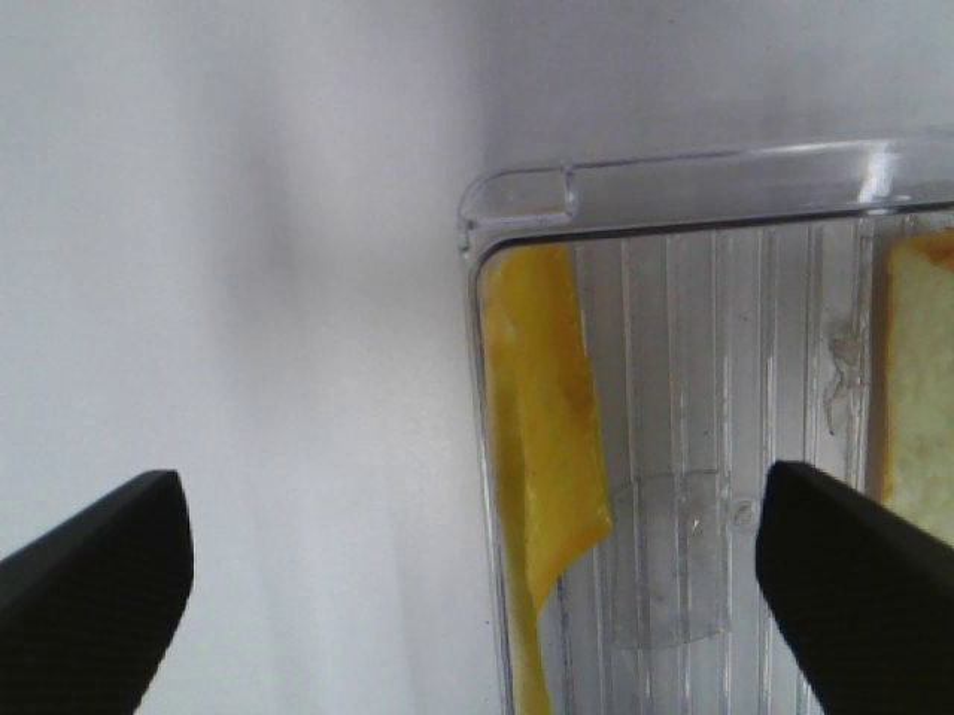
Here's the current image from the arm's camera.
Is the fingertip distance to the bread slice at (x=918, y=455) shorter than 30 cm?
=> Yes
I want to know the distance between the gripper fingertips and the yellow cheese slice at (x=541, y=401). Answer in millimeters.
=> Approx. 39 mm
